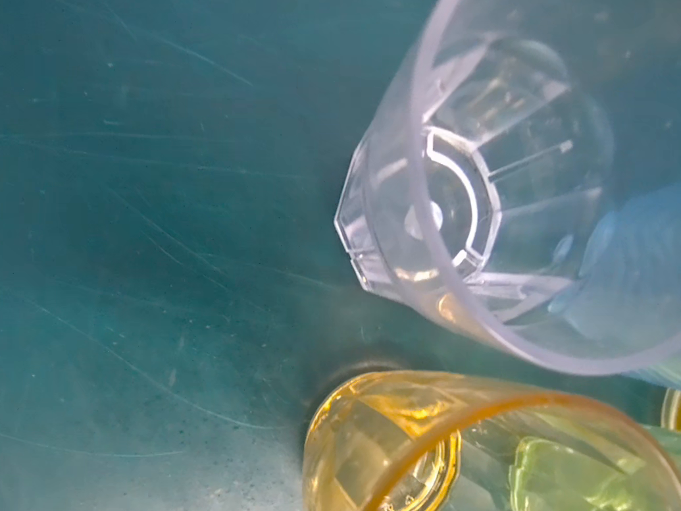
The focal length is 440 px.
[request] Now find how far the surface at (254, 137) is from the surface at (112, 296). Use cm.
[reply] 7.2 centimetres
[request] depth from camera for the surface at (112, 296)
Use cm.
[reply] 14.7 centimetres
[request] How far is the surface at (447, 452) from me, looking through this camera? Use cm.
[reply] 16.8 centimetres
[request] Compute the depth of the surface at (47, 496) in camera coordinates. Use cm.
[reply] 13.7 centimetres
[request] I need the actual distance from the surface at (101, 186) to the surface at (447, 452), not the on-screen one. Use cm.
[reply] 15.6 centimetres
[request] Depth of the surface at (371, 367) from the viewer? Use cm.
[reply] 16.9 centimetres
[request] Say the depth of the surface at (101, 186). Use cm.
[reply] 14.9 centimetres
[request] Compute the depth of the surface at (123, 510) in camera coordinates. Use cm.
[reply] 14.2 centimetres
